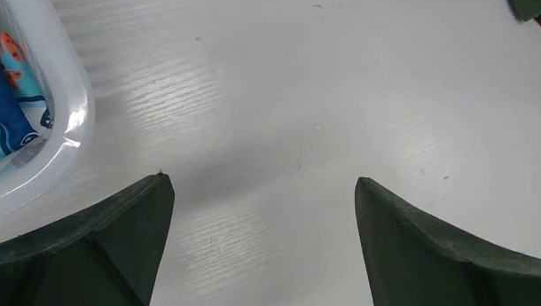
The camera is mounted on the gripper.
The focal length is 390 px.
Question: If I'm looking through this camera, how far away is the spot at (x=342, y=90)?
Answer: About 11.3 inches.

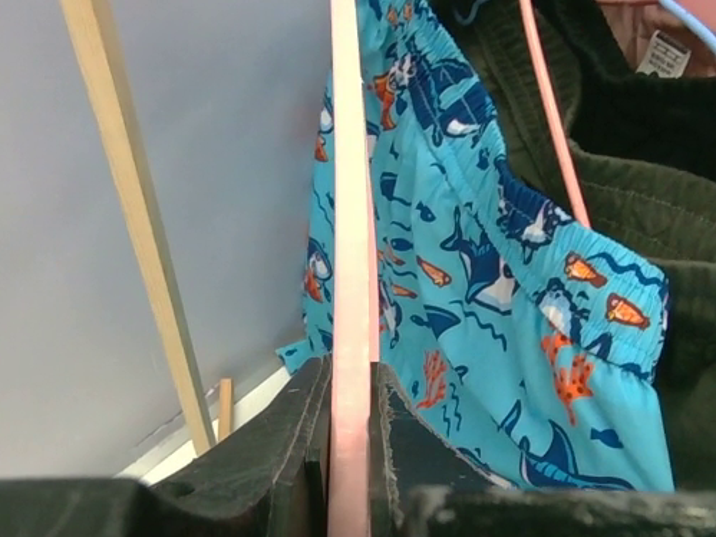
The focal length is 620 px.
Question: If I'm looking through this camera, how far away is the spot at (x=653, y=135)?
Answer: About 11.1 inches.

